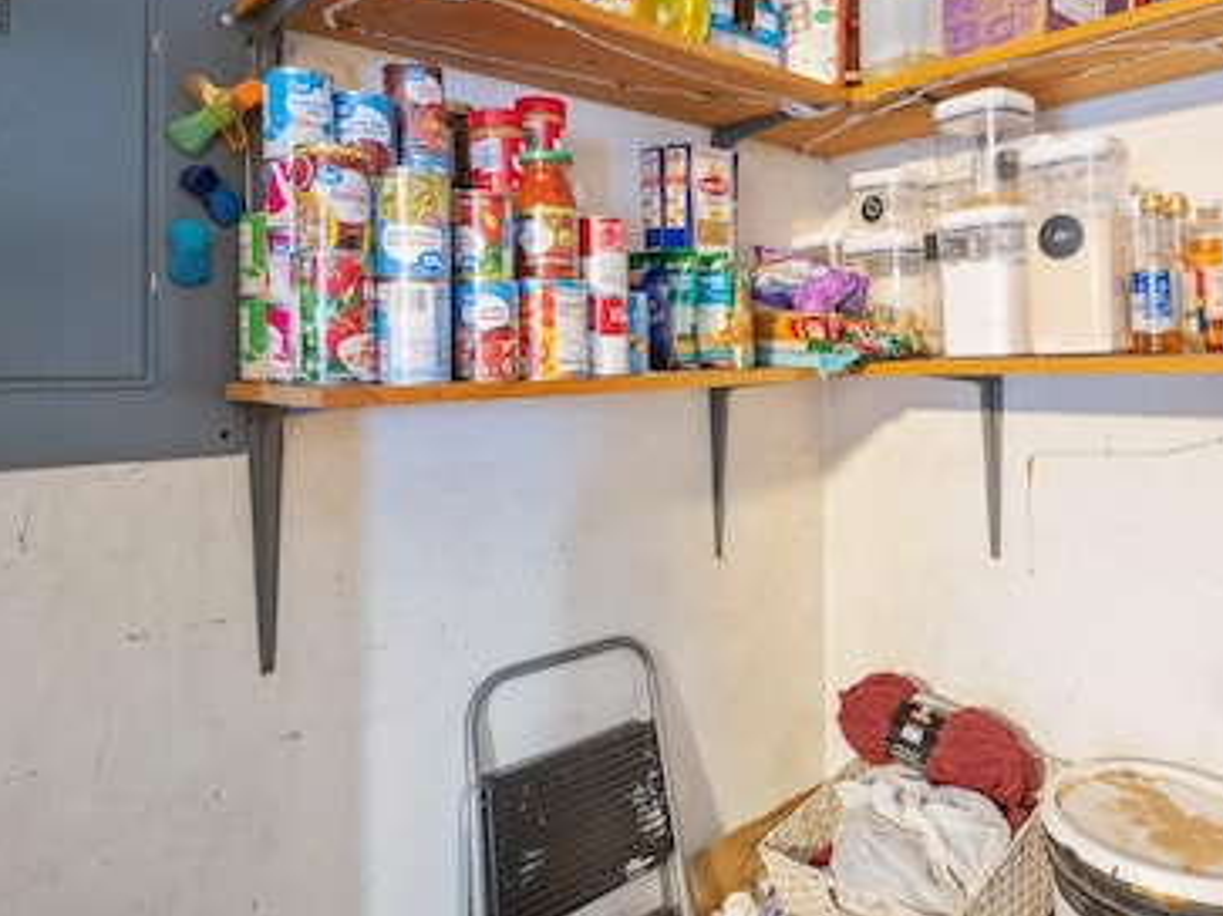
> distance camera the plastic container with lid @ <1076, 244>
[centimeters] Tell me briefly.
Roughly 131 centimeters from the viewpoint.
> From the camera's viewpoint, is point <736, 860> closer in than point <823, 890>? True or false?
false
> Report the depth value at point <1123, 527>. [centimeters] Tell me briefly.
147 centimeters.
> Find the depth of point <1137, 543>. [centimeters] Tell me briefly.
146 centimeters or so.
